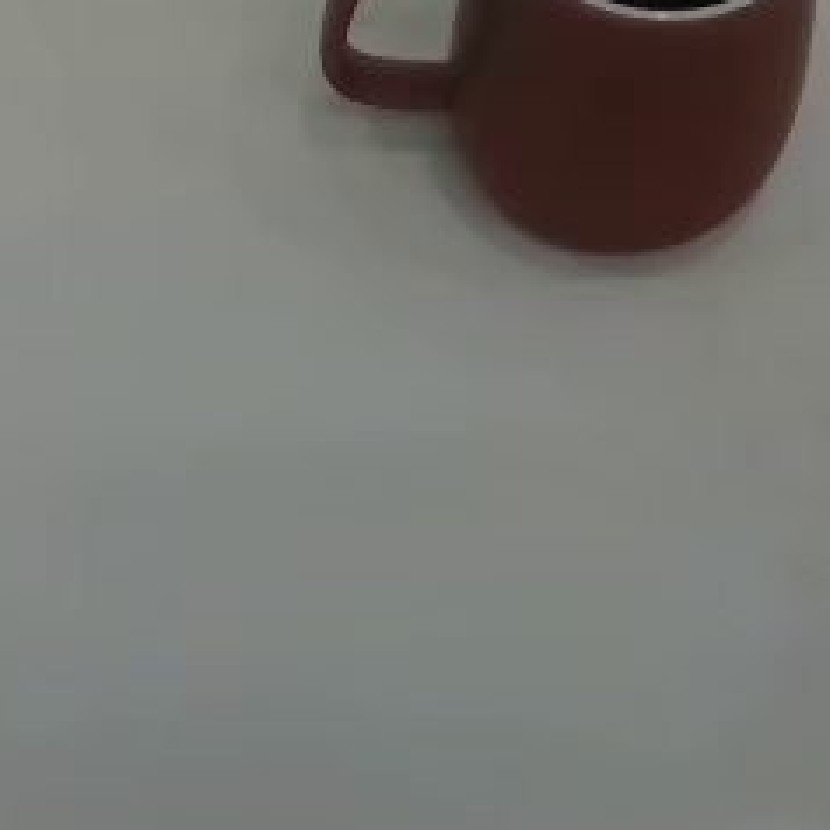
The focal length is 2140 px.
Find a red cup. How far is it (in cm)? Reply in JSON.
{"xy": [614, 124], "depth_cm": 53.2}
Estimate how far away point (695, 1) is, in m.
0.557
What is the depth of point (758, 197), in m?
0.590
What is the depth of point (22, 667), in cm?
51.7
